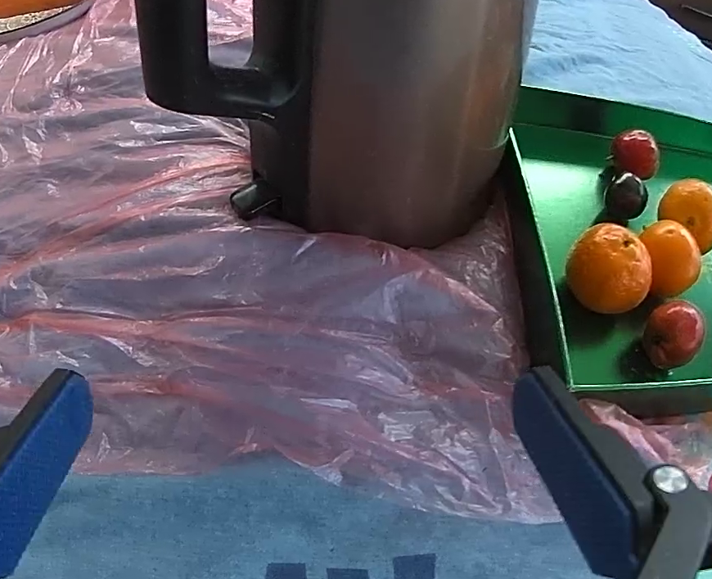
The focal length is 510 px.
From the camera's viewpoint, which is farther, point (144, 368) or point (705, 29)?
point (705, 29)

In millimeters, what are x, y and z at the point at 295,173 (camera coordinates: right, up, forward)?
(-29, 56, 237)

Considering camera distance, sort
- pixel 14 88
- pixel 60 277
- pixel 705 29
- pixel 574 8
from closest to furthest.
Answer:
pixel 60 277
pixel 14 88
pixel 574 8
pixel 705 29

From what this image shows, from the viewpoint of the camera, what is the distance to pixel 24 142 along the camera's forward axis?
275 mm

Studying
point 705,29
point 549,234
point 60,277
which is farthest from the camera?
point 705,29

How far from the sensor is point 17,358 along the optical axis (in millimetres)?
190

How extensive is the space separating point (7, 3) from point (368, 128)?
46.7cm

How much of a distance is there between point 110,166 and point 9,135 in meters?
0.10

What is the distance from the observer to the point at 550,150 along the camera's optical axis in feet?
1.04

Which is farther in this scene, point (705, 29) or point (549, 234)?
point (705, 29)

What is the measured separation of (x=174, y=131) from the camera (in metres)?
0.29

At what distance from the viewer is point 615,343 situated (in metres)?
0.23

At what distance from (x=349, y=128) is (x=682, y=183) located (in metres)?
0.20

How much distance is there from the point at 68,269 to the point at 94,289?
0.067 ft

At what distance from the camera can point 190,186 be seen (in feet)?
0.87

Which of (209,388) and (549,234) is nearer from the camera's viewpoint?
(209,388)

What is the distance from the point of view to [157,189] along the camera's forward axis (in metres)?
0.26

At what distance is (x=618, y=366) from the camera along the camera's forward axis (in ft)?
0.73

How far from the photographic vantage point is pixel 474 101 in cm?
20.4

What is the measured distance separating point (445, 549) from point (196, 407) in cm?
11.1

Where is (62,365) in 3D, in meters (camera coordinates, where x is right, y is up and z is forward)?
(-0.126, -0.037, 0.192)

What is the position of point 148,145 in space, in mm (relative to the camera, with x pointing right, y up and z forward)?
(-127, 87, 281)

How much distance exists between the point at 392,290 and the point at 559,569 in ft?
0.46
